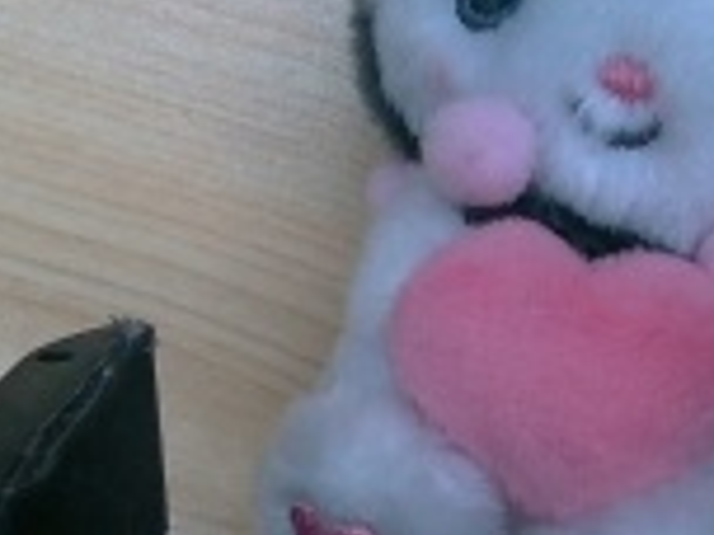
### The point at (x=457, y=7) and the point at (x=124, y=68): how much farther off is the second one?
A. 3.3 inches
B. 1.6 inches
B. 1.6 inches

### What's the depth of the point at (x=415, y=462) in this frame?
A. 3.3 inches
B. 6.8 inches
A. 3.3 inches

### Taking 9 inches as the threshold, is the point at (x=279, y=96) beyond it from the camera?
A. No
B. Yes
A. No

